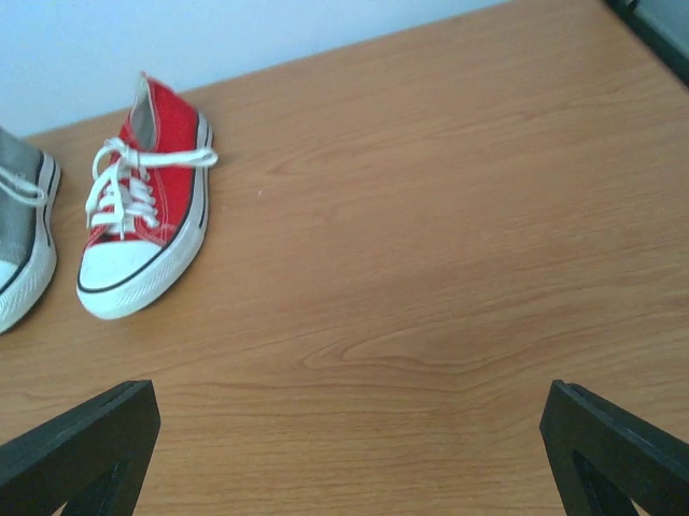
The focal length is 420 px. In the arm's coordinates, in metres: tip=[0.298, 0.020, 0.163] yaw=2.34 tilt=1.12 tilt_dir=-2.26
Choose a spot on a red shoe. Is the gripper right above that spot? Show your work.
Red shoe: at (146, 204)
Where the gripper would land: (417, 503)
Offset right in the picture ~ -0.199 m
Offset up in the picture ~ 0.213 m
Picture right, in the arm's axes = (cos(yaw), sin(yaw)) = (cos(2.34), sin(2.34)) = (-0.696, 0.718)
Picture up, in the arm's axes = (-sin(yaw), cos(yaw)) = (-0.718, -0.696)
Move = offset right * picture right + offset up * picture up = -0.199 * (-0.696, 0.718) + 0.213 * (-0.718, -0.696) = (-0.014, -0.291) m
New position = tip + move = (0.298, 0.020) + (-0.014, -0.291) = (0.284, -0.271) m
Distance to move = sqrt((-0.014)**2 + (-0.291)**2) = 0.291 m
Lined up (within 0.02 m)? 0.291 >= 0.02, so no
